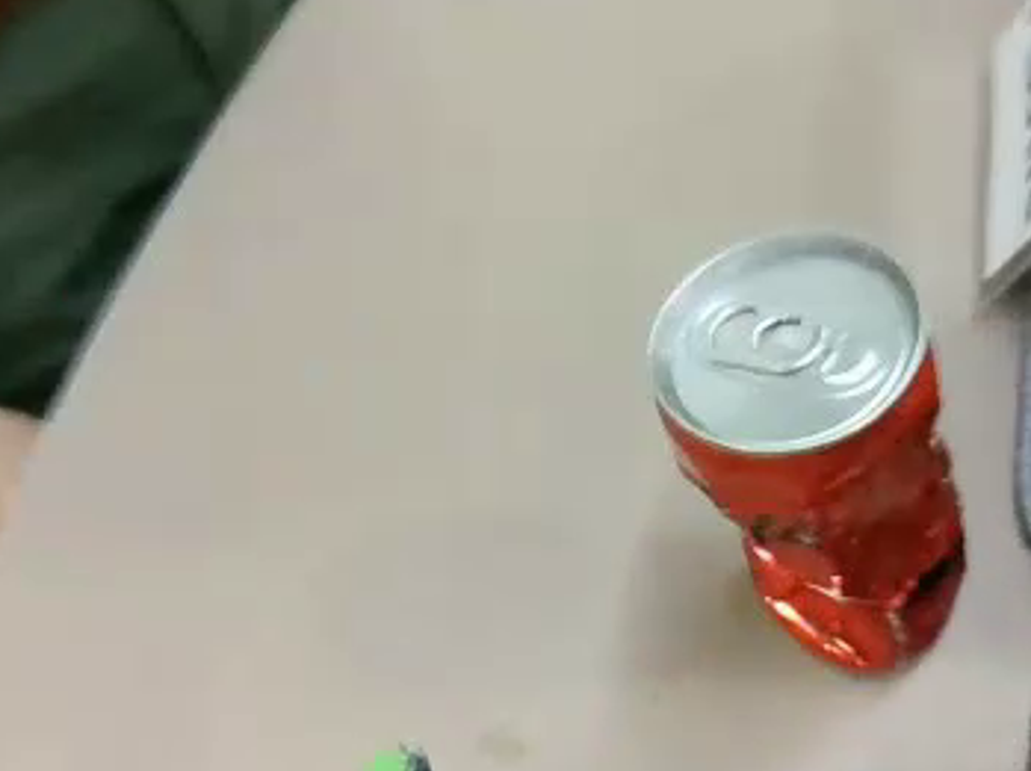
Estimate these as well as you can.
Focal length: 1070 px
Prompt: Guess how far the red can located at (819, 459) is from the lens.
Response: The depth is 17.5 centimeters.

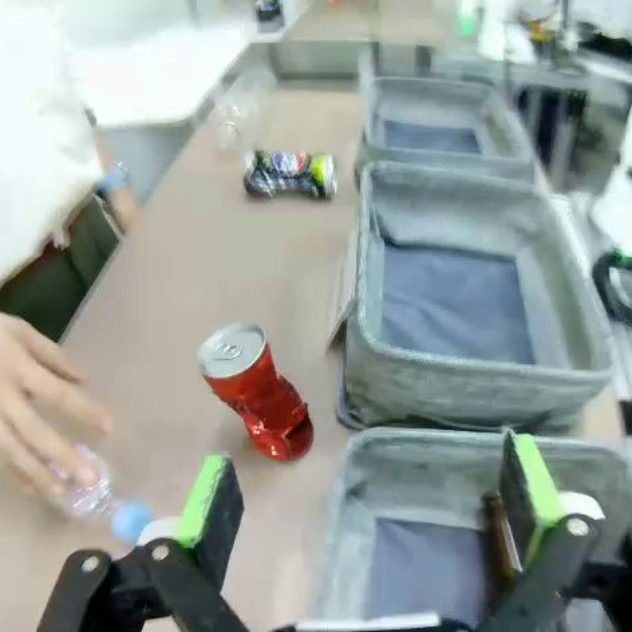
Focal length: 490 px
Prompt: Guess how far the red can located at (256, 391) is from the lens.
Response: The depth is 33.3 centimeters.

